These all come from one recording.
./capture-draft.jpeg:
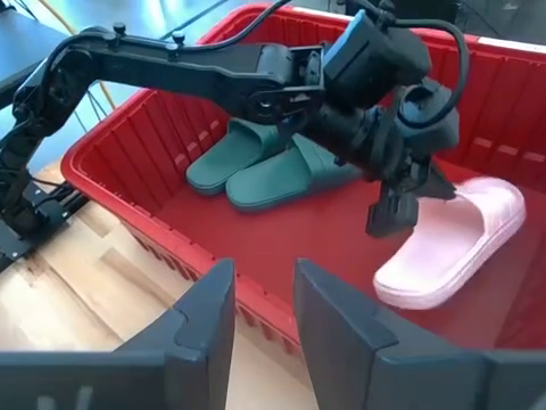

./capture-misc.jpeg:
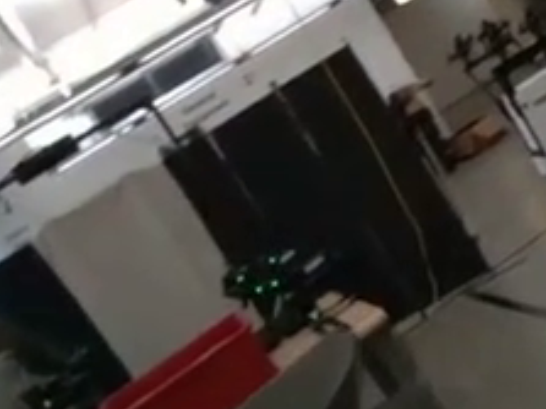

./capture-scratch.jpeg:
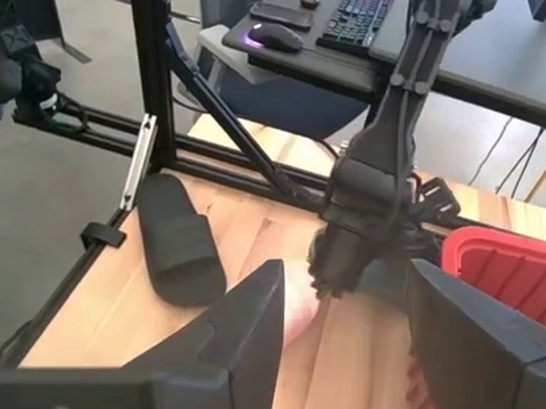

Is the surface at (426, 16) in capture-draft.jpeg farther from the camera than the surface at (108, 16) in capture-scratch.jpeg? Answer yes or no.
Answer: No.
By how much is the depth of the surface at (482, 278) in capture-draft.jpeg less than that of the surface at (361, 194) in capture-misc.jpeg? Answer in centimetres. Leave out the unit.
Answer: 441.9
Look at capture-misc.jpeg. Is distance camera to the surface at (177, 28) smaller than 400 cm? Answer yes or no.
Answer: No.
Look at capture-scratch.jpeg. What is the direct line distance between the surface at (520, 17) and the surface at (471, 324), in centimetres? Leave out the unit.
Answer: 132.5
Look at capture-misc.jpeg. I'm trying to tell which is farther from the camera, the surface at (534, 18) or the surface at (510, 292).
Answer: surface at (534, 18)
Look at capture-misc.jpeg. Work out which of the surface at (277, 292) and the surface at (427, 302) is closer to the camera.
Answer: surface at (277, 292)
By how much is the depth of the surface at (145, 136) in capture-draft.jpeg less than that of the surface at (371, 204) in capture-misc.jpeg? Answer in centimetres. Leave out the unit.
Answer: 437.1
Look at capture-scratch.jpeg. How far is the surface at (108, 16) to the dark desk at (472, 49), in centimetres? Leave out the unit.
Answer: 275.0
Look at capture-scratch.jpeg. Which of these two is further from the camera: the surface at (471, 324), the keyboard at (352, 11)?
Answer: keyboard at (352, 11)
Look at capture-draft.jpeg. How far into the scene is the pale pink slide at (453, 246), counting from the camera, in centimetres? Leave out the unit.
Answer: 46.2
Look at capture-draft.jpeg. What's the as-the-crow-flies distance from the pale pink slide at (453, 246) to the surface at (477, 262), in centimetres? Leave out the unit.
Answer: 3.0
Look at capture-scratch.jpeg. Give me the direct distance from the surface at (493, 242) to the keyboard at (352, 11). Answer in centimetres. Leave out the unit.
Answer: 84.1
